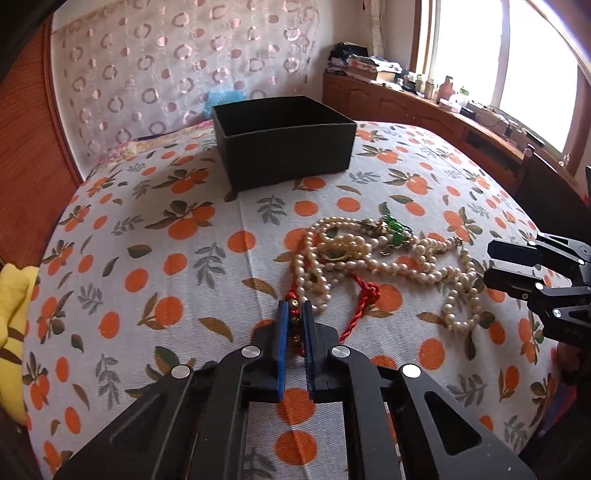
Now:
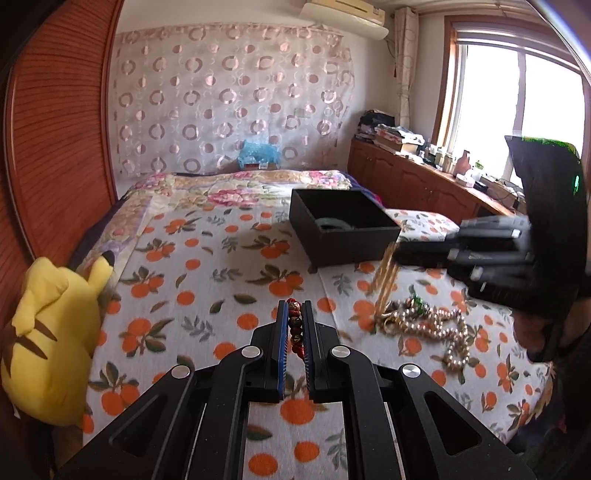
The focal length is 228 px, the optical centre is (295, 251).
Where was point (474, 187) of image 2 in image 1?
[460, 112]
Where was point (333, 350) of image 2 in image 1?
on the gripper
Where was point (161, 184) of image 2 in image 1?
[123, 153]
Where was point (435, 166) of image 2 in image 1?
[416, 93]
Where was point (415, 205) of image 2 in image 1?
hidden
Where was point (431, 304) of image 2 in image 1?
[416, 229]
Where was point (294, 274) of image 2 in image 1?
[205, 205]
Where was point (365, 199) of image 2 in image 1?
[311, 102]
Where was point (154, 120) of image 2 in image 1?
[111, 94]
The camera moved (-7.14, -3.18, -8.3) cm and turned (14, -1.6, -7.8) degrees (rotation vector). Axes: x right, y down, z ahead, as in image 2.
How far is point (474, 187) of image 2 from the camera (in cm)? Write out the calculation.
Match in image 1: (460, 112)
Lens distortion: too large to triangulate
Depth by eye ≈ 119.9 cm
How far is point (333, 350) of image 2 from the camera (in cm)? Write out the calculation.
Match in image 1: it moves with the camera, so can't triangulate
Depth by eye ≈ 7.9 cm
